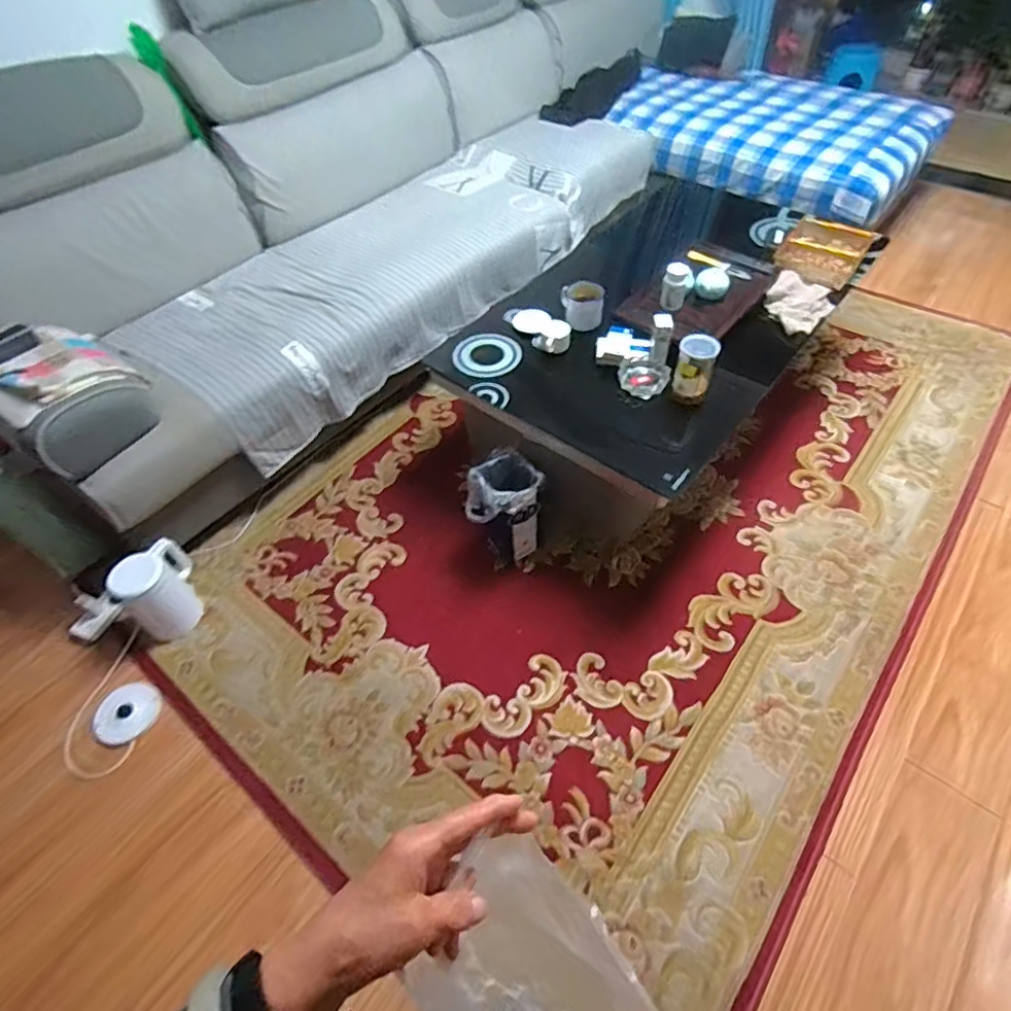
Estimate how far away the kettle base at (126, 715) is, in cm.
145.7
